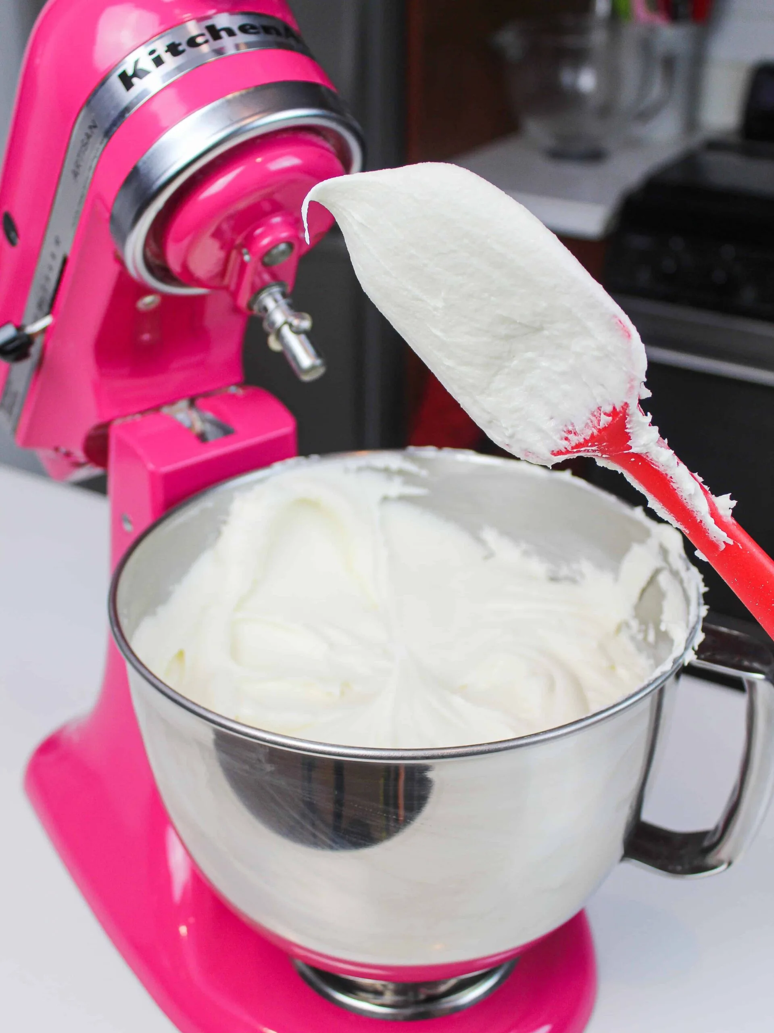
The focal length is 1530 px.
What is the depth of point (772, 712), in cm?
58.8
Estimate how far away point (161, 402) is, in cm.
72.2
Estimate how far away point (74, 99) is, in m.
0.641
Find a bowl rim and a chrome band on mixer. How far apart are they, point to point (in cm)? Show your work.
Bowl rim: pixel (380, 752), depth: about 51.8 cm
Chrome band on mixer: pixel (211, 144), depth: about 60.4 cm
Difference across the image: about 23.6 cm
Depth difference = 60.4 - 51.8 = 8.6 cm
Distance = sqrt(difference across the image^2 + depth difference^2) = sqrt(23.6^2 + 8.6^2) = 25.1 cm
